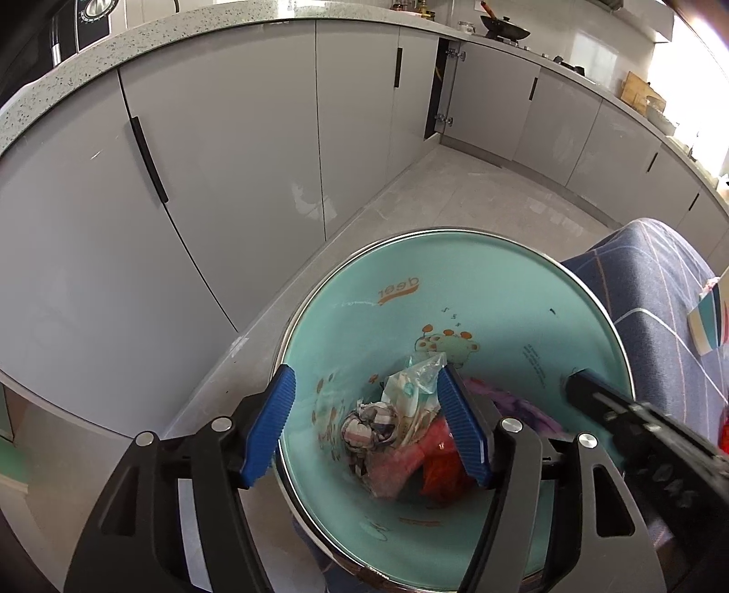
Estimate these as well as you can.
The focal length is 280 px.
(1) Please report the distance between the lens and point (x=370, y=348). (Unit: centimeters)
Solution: 24.2
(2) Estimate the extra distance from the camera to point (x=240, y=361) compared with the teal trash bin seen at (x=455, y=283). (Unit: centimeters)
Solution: 48.2
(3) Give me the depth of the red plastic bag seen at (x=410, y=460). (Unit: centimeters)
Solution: 22.5
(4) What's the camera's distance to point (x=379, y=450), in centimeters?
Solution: 25.0
